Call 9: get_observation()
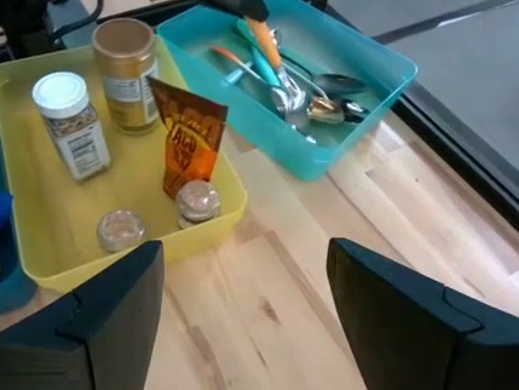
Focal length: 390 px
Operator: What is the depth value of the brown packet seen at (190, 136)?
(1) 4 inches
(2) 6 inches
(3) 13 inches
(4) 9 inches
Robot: 3
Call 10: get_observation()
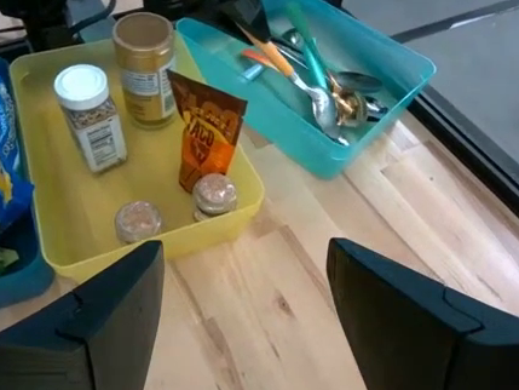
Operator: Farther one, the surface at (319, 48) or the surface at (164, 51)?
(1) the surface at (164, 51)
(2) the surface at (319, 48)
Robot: 2
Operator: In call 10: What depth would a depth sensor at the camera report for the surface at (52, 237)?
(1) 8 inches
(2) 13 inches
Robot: 2
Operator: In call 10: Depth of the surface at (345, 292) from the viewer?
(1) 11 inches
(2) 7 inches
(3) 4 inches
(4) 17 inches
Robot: 3
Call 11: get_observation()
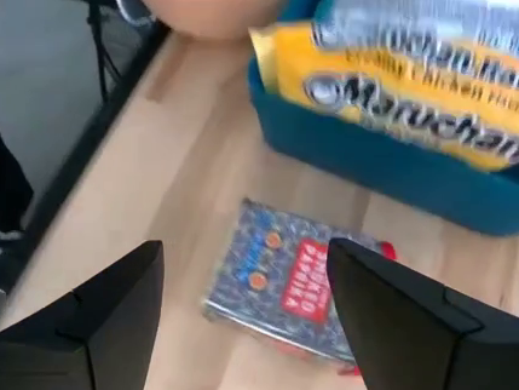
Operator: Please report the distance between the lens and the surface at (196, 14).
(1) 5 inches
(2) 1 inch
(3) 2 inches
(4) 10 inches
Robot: 4
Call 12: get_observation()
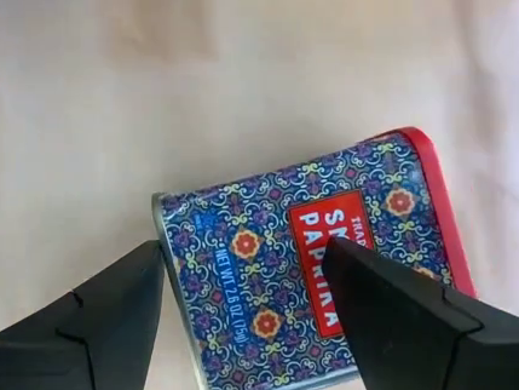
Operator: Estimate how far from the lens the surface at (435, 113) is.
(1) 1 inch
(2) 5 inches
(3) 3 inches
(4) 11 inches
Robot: 2
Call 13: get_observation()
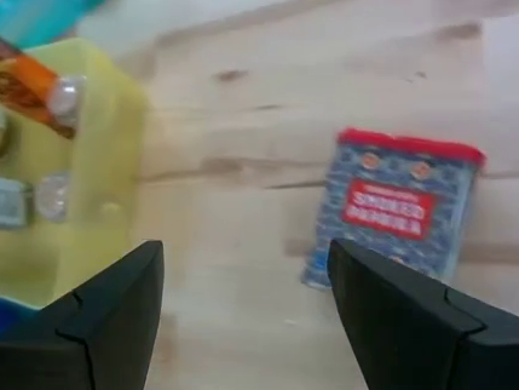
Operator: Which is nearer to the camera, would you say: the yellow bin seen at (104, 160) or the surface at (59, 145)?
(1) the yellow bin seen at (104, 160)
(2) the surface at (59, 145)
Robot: 1
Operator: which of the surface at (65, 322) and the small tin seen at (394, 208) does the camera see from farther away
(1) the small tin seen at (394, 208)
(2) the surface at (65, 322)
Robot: 1
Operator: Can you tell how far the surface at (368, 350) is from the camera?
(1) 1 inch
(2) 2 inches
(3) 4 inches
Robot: 3
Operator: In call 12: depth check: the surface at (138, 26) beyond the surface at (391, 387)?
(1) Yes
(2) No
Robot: 1
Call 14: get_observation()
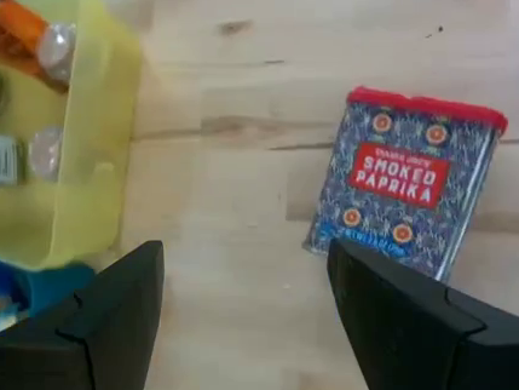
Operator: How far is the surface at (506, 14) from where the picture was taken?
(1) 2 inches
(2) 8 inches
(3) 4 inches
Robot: 2
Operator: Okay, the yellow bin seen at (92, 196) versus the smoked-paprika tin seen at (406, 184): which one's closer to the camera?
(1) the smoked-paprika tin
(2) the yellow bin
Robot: 1
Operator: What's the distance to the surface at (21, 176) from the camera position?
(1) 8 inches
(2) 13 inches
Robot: 2
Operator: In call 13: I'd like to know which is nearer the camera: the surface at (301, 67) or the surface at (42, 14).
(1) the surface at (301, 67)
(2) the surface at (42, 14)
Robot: 1
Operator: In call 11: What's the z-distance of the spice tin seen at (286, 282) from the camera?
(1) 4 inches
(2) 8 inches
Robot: 2
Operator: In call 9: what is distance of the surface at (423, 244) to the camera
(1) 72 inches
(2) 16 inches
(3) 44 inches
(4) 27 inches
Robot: 2
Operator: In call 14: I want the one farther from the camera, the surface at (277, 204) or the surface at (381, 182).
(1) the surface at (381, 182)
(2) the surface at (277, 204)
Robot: 2
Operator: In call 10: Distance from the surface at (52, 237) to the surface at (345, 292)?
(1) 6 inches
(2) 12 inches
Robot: 2
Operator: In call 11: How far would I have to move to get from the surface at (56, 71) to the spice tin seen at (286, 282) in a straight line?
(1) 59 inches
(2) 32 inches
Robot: 1
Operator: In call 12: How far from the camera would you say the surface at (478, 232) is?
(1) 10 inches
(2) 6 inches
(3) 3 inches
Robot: 2
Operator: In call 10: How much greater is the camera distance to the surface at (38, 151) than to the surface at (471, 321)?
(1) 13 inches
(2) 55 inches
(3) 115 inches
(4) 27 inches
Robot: 1
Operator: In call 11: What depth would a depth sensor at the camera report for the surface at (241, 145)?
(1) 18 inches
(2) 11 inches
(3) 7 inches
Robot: 2
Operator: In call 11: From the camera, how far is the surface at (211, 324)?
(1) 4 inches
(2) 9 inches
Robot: 2
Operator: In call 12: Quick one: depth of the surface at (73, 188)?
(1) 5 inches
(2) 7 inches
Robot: 1
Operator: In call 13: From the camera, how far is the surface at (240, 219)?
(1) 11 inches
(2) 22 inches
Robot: 1
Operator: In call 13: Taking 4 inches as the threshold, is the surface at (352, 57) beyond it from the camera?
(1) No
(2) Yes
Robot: 2
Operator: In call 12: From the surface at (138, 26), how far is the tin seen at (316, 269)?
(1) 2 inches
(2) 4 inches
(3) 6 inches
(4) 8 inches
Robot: 2
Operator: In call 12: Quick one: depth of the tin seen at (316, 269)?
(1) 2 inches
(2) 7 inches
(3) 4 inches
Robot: 3
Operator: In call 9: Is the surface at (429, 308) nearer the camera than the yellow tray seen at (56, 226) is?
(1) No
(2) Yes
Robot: 2
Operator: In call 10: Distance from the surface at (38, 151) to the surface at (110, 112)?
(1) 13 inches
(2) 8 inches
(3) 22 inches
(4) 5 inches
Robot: 4
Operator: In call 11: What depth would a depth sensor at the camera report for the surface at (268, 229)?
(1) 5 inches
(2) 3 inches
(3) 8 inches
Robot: 3
